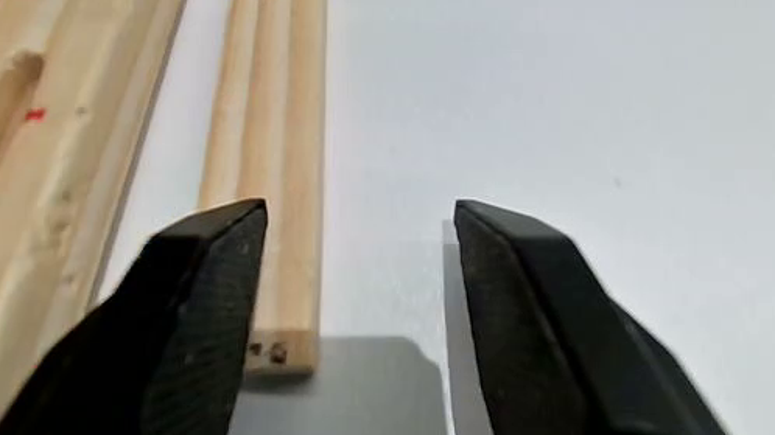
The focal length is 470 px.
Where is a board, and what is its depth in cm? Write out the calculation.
Pixel: (265, 137)
Edge pixels: (210, 132), (322, 134)
Size in pixels = sqrt((322 - 210)^2 + (134 - 132)^2) = 112 px
Physical size ≈ 3.0 cm
Distance from the camera = focal length * physical size / size in pixels = 470 * 3.0 / 112 = 12.6 cm
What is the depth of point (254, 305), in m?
0.097
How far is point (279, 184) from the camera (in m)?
0.114
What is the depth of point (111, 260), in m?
0.117
